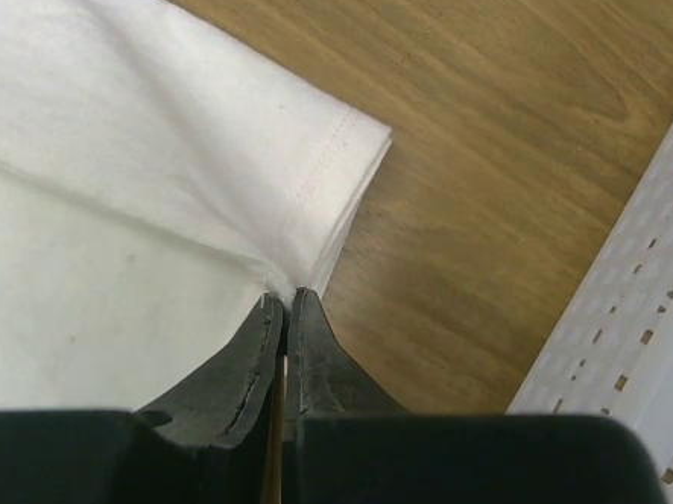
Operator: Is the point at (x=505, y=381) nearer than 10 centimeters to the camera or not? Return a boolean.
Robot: False
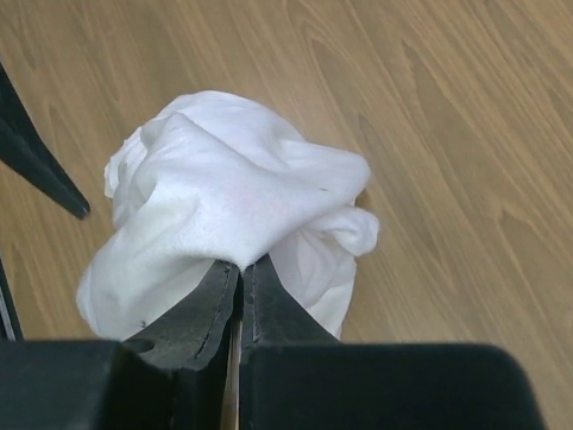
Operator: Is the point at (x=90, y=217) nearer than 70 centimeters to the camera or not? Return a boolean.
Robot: True
